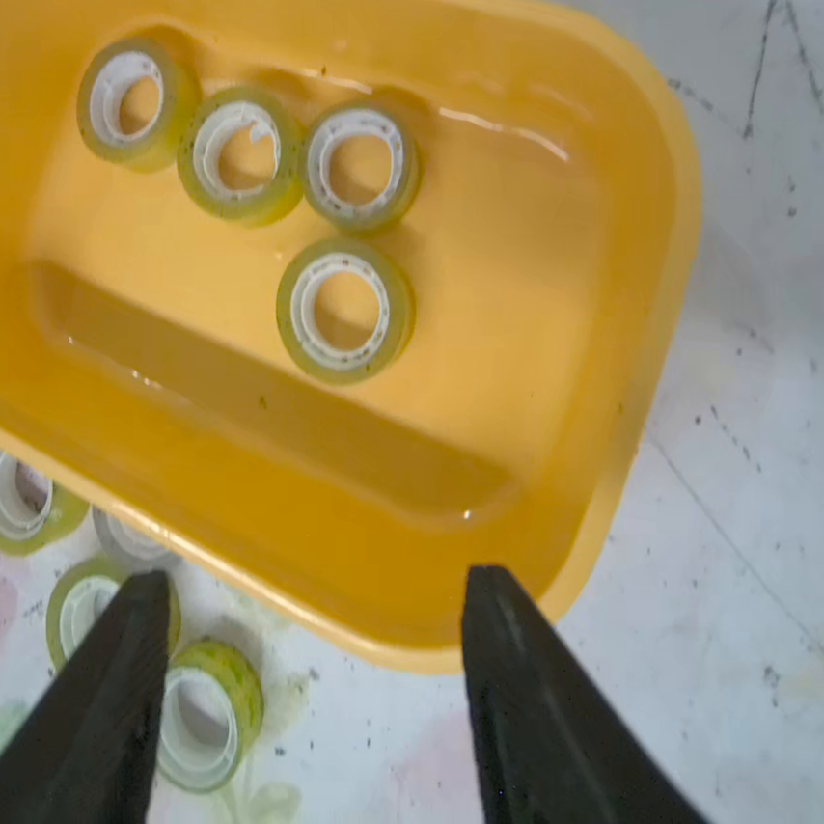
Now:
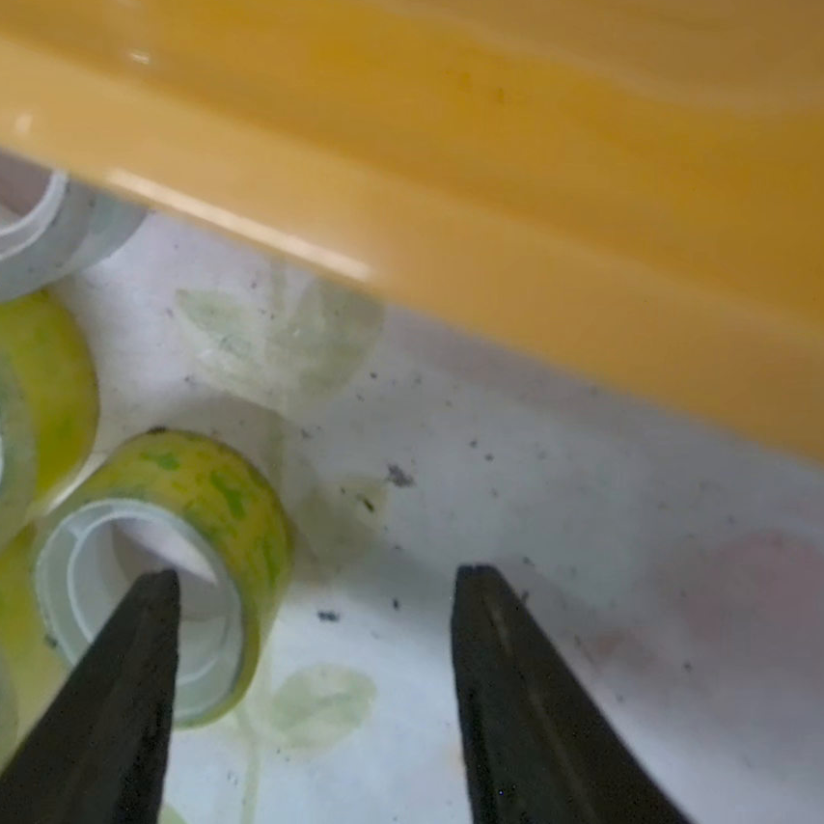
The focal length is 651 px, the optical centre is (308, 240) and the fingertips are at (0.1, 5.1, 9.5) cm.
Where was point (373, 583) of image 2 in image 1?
[302, 733]
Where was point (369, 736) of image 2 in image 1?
[296, 823]
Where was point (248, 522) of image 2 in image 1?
[243, 687]
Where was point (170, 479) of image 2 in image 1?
[210, 661]
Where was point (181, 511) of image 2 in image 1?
[214, 677]
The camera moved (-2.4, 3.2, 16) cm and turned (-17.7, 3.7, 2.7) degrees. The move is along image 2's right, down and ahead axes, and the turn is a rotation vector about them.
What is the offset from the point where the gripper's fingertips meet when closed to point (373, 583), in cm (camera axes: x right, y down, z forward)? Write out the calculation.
In image 1: (302, 733)
Lens distortion: small, but non-square pixels can throw off triangulation
Depth by eye ≈ 11.1 cm
Right of the camera ≈ 1.1 cm
Down from the camera ≈ 5.5 cm
Offset = (right, down, depth) − fingertips = (1.1, 5.5, 11.1) − (0.1, 5.1, 9.5) = (1.0, 0.4, 1.6) cm
If I closed now, would that point be between the fingertips? maybe
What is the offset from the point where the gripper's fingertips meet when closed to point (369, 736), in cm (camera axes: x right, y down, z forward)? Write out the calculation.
In image 1: (296, 823)
Lens distortion: small, but non-square pixels can throw off triangulation
Depth by eye ≈ 11.6 cm
Right of the camera ≈ 1.1 cm
Down from the camera ≈ 8.3 cm
Offset = (right, down, depth) − fingertips = (1.1, 8.3, 11.6) − (0.1, 5.1, 9.5) = (1.0, 3.2, 2.1) cm
If I closed now, would that point be between the fingertips? no
